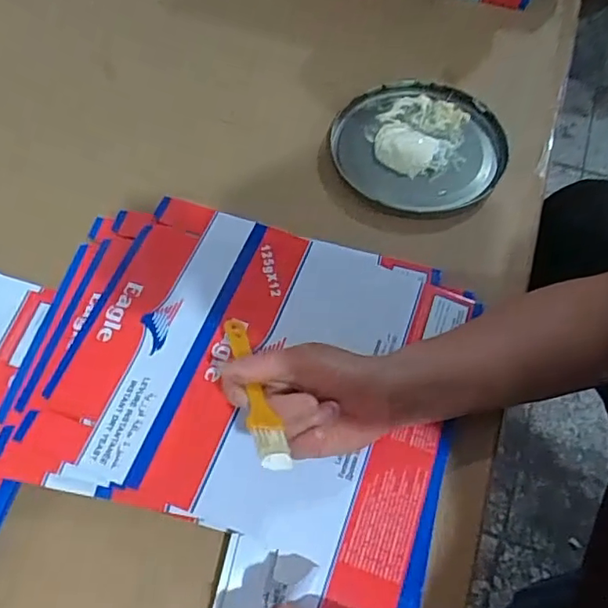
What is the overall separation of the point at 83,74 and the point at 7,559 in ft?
1.787

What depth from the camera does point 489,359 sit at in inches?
16.08

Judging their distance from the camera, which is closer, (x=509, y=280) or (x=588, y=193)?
(x=509, y=280)

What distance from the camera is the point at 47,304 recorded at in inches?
18.51

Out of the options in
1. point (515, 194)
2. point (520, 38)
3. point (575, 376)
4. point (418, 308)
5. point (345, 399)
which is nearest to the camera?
point (345, 399)

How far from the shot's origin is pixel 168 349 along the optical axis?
1.447ft

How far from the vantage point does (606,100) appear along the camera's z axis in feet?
5.004

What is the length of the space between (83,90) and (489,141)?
48.9cm

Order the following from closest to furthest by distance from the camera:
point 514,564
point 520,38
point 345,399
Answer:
point 345,399 → point 520,38 → point 514,564

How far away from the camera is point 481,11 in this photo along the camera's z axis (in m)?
0.665

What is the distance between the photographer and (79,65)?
26.42 inches

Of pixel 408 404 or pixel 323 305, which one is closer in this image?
pixel 408 404

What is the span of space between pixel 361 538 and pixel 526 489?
839 millimetres

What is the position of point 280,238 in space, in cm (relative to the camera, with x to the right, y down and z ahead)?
(-2.0, -5.6, 49.1)

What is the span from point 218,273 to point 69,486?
0.194 metres

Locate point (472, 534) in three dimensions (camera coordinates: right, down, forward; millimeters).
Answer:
(118, 162, 404)

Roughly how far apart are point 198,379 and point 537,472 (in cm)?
89.1

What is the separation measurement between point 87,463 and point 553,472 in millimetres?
964

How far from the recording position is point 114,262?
1.621 ft

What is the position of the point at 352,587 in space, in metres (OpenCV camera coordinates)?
(0.031, 0.178, 0.363)

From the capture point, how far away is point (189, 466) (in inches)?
15.81

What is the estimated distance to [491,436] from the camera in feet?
1.421

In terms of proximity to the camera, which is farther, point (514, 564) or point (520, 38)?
point (514, 564)
